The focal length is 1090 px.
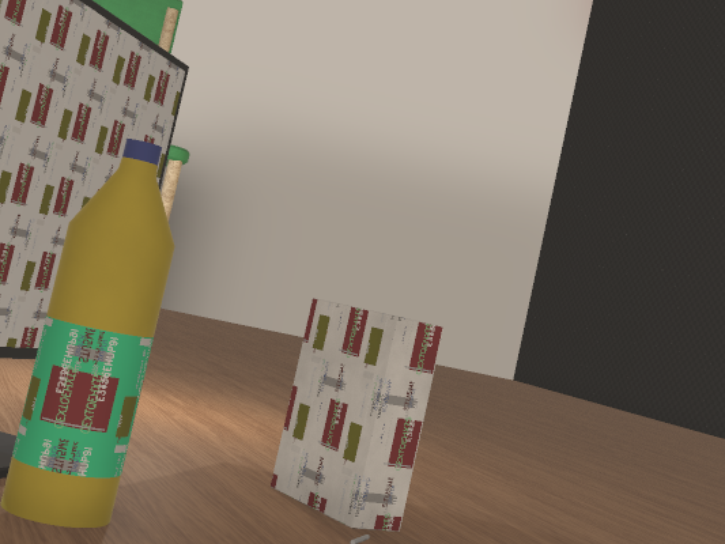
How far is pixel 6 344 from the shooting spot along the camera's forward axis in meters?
1.085

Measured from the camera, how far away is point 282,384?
2.622 meters

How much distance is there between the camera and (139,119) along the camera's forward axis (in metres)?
1.249

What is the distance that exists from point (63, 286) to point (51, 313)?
0.083 feet

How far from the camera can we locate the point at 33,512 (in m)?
0.858

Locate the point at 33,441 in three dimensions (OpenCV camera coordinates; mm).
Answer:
(-258, 133, 865)

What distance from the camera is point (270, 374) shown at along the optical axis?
9.291 feet

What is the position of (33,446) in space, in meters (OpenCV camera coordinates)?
(-0.258, 0.137, 0.864)

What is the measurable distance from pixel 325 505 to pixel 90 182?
16.70 inches

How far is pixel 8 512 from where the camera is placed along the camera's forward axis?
86.8 centimetres

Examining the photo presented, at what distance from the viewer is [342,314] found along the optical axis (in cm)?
118.2

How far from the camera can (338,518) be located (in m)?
1.117

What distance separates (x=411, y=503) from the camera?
132.0 cm

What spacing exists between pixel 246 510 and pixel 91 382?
0.896 feet

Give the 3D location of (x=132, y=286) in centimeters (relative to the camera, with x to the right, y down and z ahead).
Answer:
(-18.3, 1.1, 87.2)
